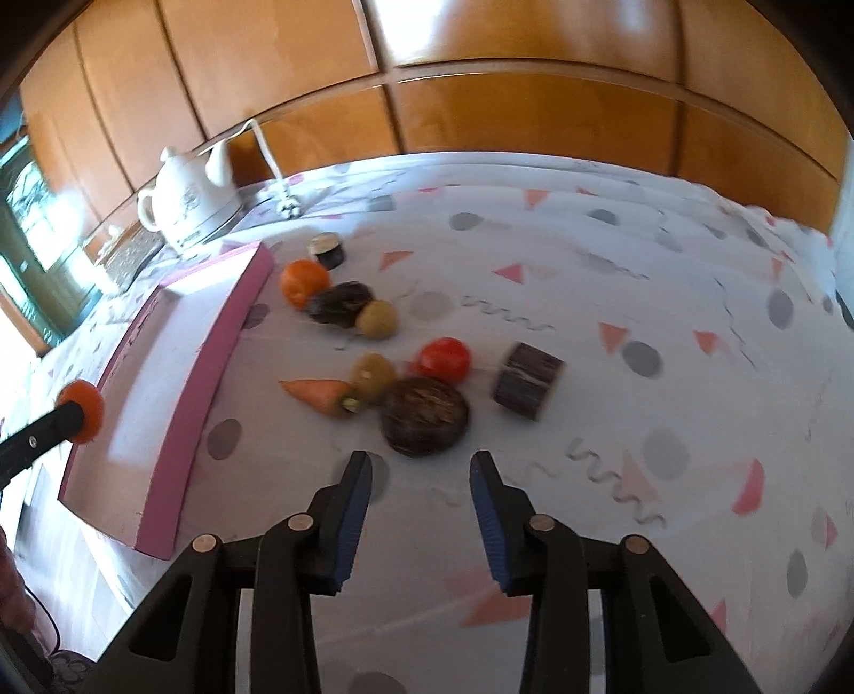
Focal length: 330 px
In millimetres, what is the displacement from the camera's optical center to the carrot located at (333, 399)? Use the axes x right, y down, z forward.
(-46, 14, 174)

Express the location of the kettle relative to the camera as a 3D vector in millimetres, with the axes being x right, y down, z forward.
(-349, -273, 365)

